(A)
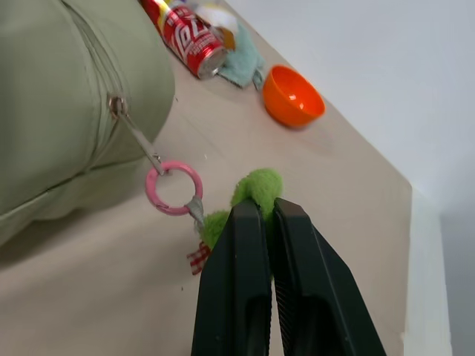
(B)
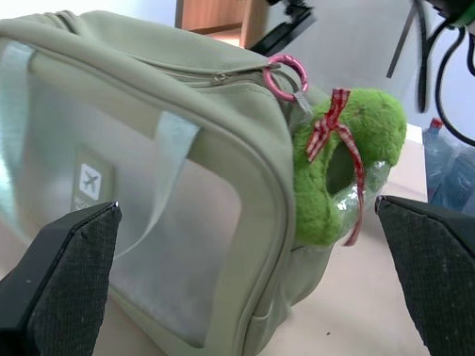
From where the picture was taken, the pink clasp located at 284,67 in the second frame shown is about 18.6 cm away.
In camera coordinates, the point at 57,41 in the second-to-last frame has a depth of 12.2 cm.
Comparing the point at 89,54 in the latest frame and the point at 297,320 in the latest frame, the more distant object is the point at 297,320 in the latest frame.
